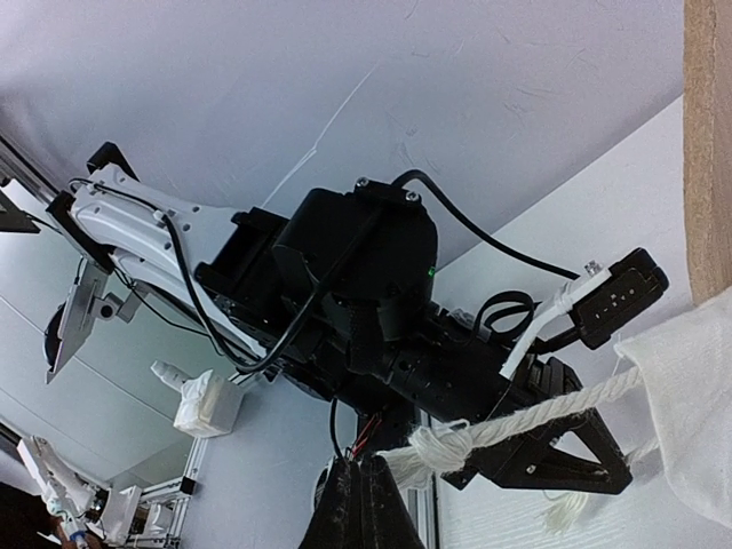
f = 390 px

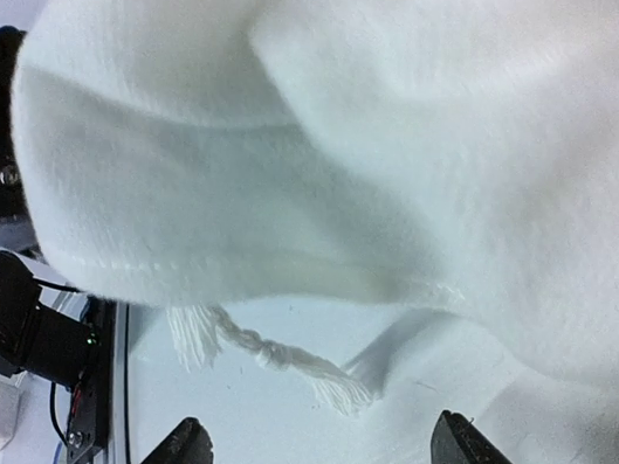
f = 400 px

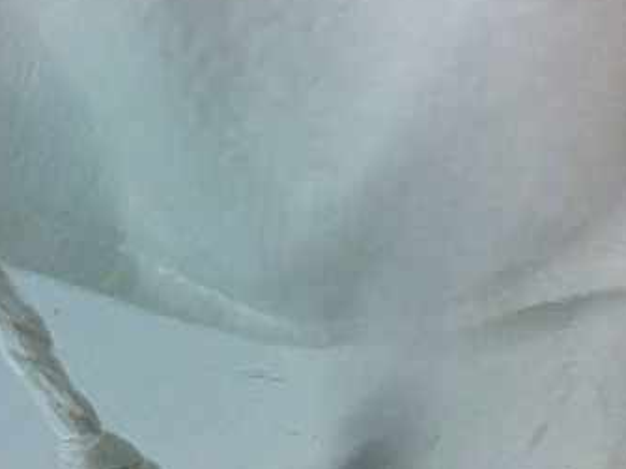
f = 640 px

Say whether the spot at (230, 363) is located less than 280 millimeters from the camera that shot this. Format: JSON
{"value": true}

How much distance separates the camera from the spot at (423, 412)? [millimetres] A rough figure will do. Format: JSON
{"value_mm": 117}

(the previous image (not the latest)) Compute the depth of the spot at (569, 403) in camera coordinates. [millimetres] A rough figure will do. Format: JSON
{"value_mm": 96}

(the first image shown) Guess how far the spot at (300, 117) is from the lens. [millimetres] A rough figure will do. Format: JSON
{"value_mm": 428}

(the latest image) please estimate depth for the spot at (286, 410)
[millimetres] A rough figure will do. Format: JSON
{"value_mm": 132}

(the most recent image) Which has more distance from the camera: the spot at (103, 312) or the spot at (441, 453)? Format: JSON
{"value": "spot at (103, 312)"}

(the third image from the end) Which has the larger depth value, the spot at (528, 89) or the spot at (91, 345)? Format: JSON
{"value": "spot at (91, 345)"}

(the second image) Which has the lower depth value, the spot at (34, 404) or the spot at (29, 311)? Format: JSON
{"value": "spot at (29, 311)"}

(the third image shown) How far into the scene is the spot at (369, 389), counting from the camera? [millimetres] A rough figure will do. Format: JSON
{"value_mm": 125}

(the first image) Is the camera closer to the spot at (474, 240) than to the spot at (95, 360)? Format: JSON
{"value": true}

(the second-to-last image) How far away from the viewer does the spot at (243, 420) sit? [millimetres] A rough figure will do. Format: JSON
{"value_mm": 187}

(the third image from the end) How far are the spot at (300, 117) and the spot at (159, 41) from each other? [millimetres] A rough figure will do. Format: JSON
{"value_mm": 200}

